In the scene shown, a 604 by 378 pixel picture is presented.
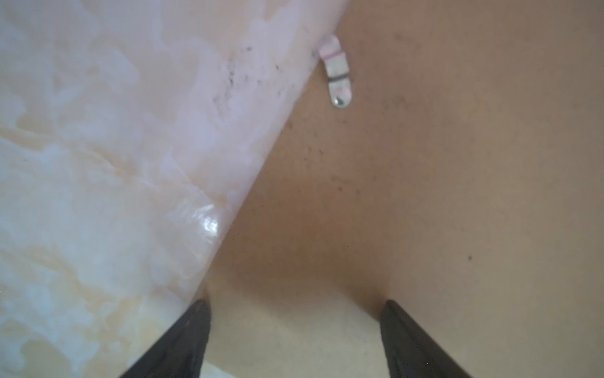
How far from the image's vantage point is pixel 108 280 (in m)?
0.096

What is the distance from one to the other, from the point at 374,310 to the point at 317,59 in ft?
0.332

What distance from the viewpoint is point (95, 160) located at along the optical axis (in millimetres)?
85

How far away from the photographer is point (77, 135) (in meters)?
0.083

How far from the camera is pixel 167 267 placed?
9.5cm

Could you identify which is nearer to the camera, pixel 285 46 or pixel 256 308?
pixel 285 46

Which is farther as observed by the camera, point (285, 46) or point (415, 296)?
point (415, 296)

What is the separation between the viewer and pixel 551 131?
89 millimetres

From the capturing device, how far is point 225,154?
8.6 cm

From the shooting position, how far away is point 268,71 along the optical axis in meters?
0.081

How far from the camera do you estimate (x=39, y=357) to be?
103 mm

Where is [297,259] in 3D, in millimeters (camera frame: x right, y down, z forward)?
(-2, 28, 97)

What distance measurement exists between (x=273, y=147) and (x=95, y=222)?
0.264ft

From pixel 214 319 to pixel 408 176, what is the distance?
0.102 meters

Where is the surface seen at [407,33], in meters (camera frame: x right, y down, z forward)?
(0.037, -0.051, 0.080)

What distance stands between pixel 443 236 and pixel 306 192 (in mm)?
60

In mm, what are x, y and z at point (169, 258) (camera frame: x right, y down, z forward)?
(-57, 28, 95)

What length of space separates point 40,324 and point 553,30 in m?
0.238

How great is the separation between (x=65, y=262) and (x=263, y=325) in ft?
0.295

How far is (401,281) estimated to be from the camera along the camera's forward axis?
10.0 centimetres
